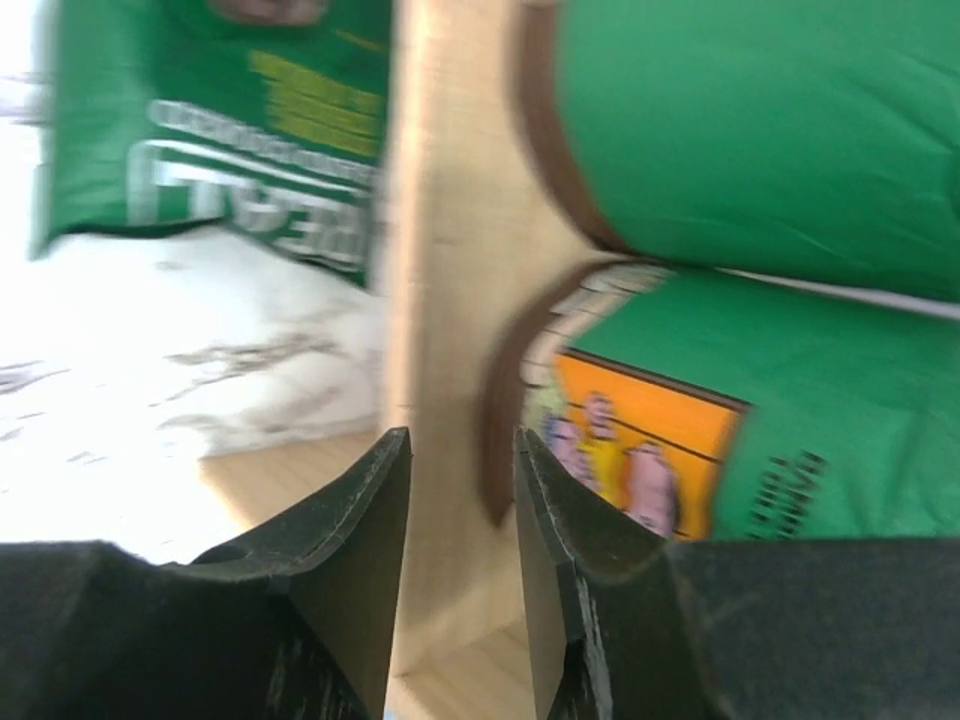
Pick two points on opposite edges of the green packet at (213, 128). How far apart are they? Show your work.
True size ≈ 16.2 cm
Opposite edges: (51, 115), (382, 143)
Size in the image = √((382 - 51)² + (143 - 115)²) = 332 px
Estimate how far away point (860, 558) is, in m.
0.033
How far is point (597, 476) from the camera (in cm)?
15.2
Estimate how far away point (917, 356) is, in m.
0.118
